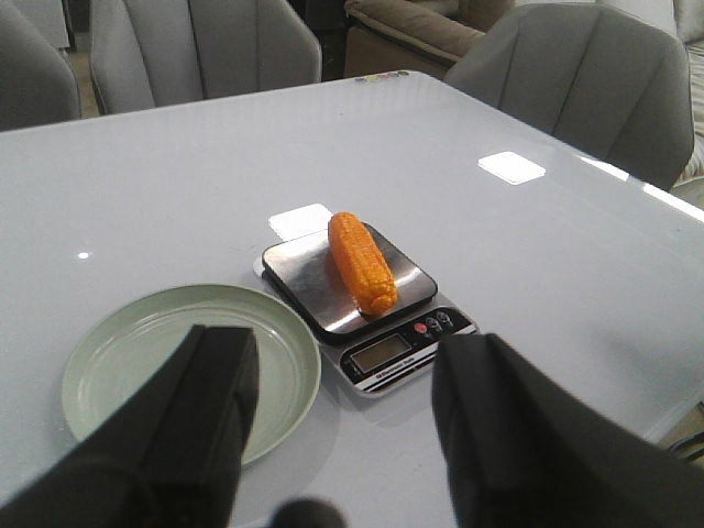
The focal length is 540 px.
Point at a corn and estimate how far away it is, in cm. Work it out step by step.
Position in the image: (363, 266)
Edges: (341, 273), (379, 253)
Size in pixels = √((379 - 341)² + (273 - 253)²) = 43 px
Physical size ≈ 4.0 cm
Distance from the camera = focal length × physical size / size in pixels = 540 × 4.0 / 43 = 50.2 cm
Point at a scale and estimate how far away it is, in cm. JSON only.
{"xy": [377, 352], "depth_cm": 47.2}
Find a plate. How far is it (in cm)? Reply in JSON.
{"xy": [123, 351], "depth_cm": 45.8}
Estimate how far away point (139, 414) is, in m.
0.084
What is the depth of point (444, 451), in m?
0.101
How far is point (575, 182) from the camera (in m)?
0.824
